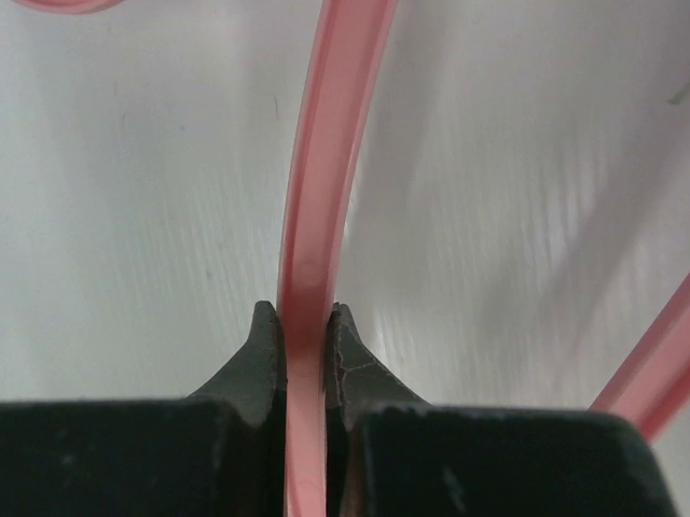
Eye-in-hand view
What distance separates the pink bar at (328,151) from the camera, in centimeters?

10.9

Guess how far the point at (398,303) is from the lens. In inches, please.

6.7

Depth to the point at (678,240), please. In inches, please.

5.7

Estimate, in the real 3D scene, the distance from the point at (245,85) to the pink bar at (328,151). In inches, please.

2.8

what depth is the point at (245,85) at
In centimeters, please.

16.1

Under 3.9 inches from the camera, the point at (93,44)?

No.

